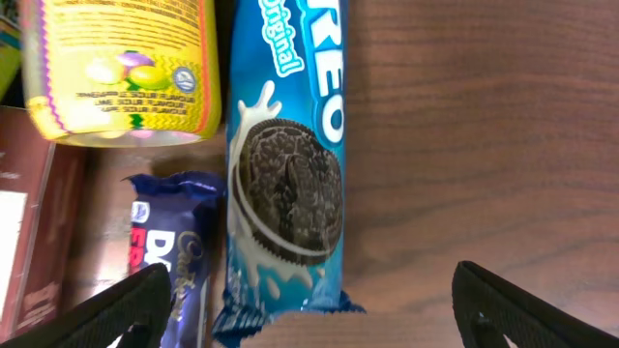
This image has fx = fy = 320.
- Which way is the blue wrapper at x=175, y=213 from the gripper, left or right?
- left
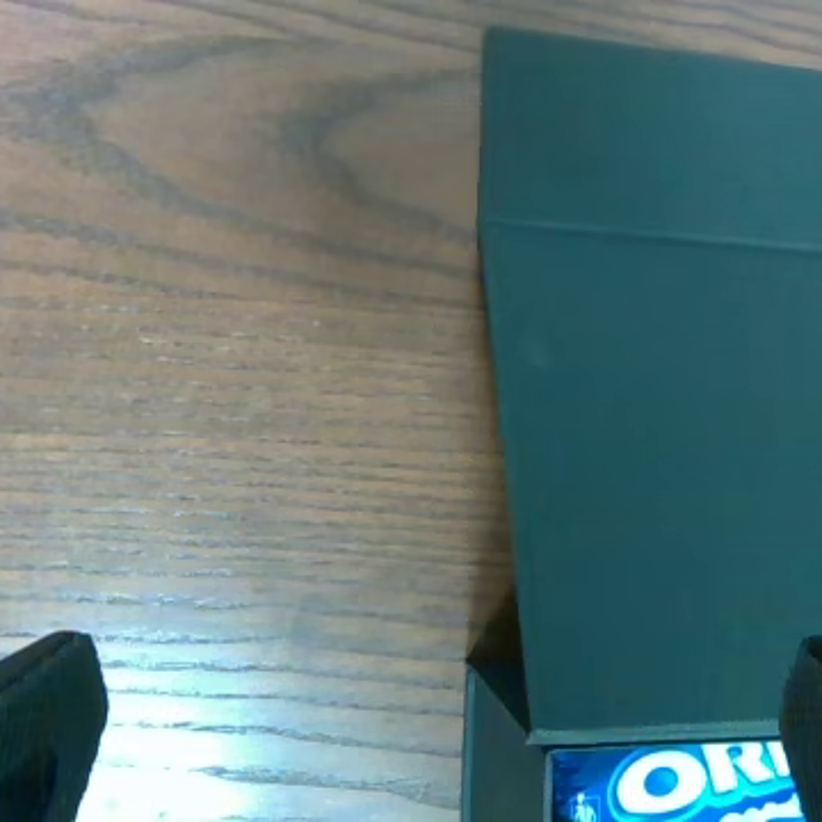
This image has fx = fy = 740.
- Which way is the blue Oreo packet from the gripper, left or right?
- right
